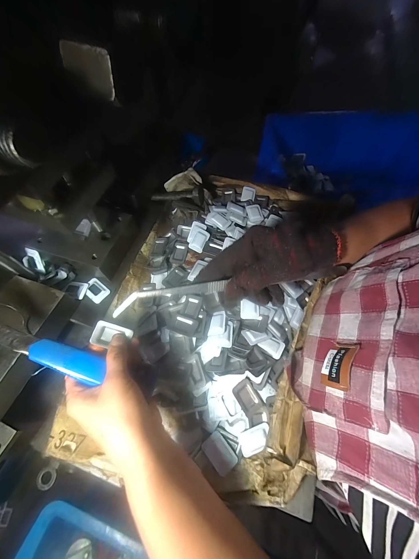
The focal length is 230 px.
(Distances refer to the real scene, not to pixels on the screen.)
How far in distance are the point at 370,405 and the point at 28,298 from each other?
0.383 m

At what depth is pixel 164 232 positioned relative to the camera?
41.1 centimetres

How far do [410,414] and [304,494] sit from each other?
0.176 metres

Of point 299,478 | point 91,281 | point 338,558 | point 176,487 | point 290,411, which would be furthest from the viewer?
point 338,558

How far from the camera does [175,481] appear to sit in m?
0.187

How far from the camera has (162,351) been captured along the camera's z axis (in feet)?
0.995

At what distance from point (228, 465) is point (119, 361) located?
0.174m

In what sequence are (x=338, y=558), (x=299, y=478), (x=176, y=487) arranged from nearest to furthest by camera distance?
(x=176, y=487) < (x=299, y=478) < (x=338, y=558)

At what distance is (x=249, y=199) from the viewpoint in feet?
1.458

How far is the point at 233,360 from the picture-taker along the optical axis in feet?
0.972

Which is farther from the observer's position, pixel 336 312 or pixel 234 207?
pixel 234 207

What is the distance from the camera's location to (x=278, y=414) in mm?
264

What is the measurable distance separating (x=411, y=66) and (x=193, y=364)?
141.5 centimetres

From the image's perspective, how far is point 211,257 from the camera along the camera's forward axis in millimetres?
387

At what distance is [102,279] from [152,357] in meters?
0.142

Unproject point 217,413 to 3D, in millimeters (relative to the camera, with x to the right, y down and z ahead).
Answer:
(9, 165, 277)

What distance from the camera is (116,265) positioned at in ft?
1.135

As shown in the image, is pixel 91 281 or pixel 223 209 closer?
pixel 91 281

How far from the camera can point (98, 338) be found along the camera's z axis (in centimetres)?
24.6

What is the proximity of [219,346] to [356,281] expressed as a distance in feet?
0.576

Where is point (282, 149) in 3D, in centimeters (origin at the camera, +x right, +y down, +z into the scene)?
(25.9, -46.2, 80.3)

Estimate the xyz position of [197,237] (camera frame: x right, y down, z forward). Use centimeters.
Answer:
(-2.1, -7.3, 39.0)

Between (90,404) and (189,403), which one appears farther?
(189,403)
